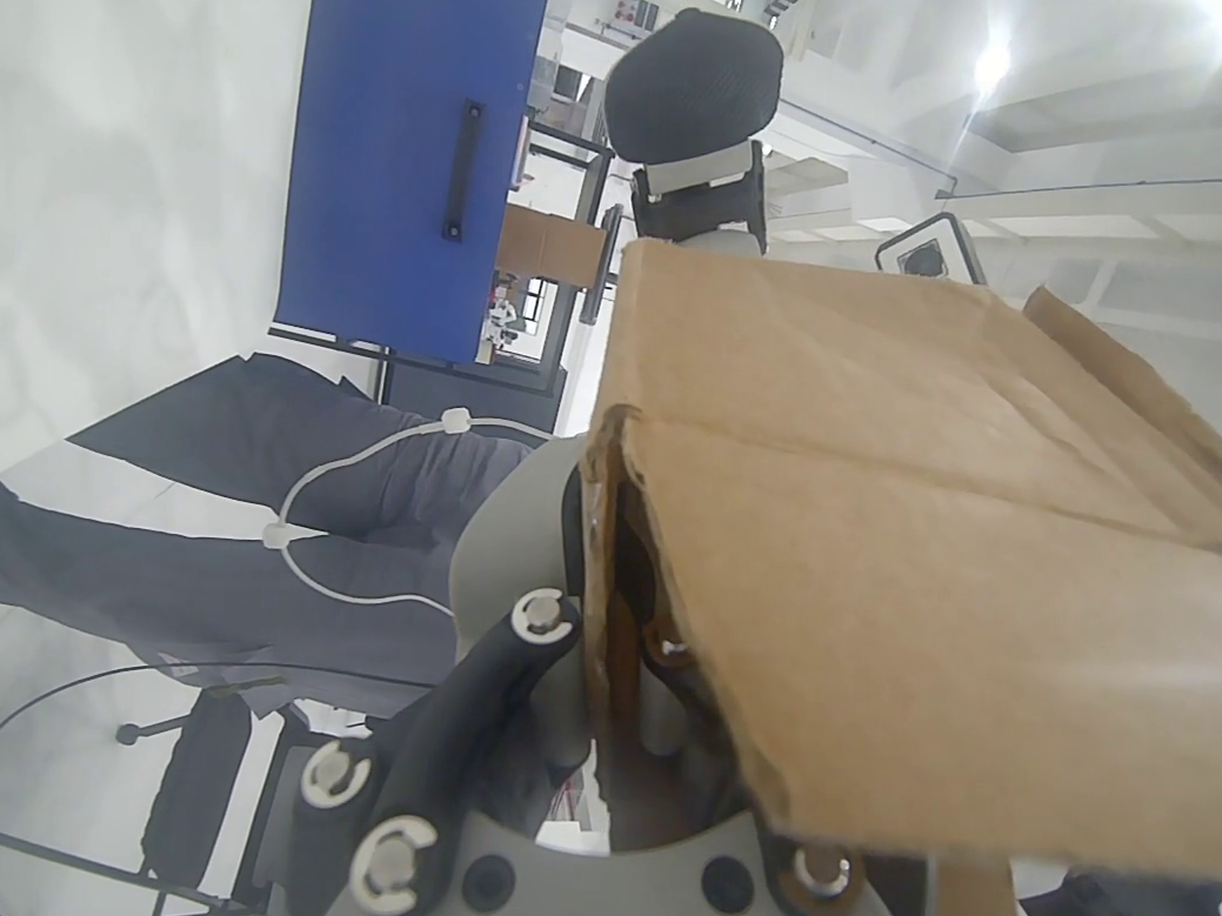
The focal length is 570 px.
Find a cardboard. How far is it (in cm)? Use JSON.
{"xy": [540, 247], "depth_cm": 75.5}
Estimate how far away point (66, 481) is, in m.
1.12
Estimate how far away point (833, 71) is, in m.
5.46
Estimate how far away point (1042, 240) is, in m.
4.95
